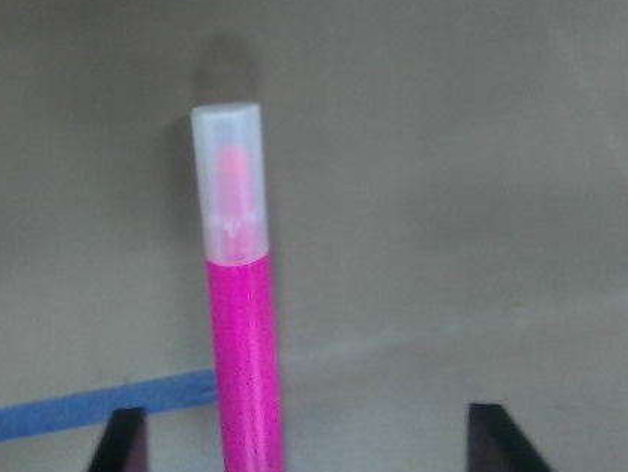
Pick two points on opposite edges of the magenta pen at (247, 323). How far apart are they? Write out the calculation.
Actual size ~ 1.6 cm
Opposite edges: (212, 326), (274, 321)
Size in pixels = sqrt((274 - 212)**2 + (326 - 321)**2) = 62 px
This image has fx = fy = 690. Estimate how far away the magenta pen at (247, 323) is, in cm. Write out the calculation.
Distance = focal length * actual size / size in pixels = 690 * 1.6 / 62 = 17.8 cm
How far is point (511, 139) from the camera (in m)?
0.175
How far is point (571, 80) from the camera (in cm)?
17.1
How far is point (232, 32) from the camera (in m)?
0.167
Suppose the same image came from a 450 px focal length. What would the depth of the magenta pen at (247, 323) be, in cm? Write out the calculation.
Distance = focal length * actual size / size in pixels = 450 * 1.6 / 62 = 11.6 cm
